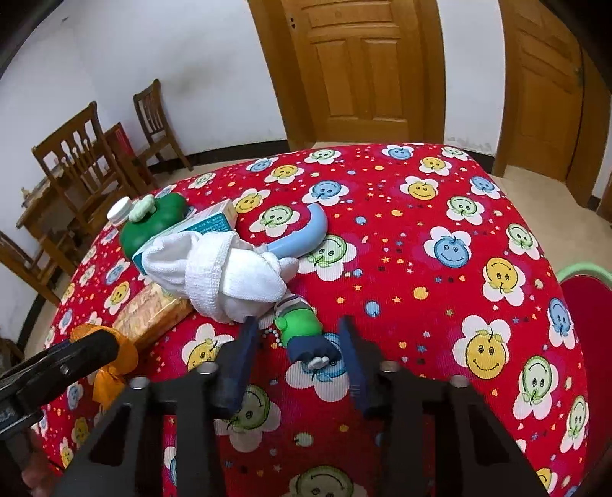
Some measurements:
Input: How far is the point at (294, 295) from me, looking through this camera in m?
Output: 0.128m
Input: Tell which is farther away: the point at (327, 128) or the point at (426, 288).
Output: the point at (327, 128)
Input: camera to the point at (342, 445) distance pls
(Unit: m)
Output: 0.082m
Input: Roughly how far is the point at (327, 128) from the point at (262, 211) in the actual scene in m?
Output: 1.546m
Input: Estimate depth: the point at (333, 128). (Unit: m)
Output: 1.434m
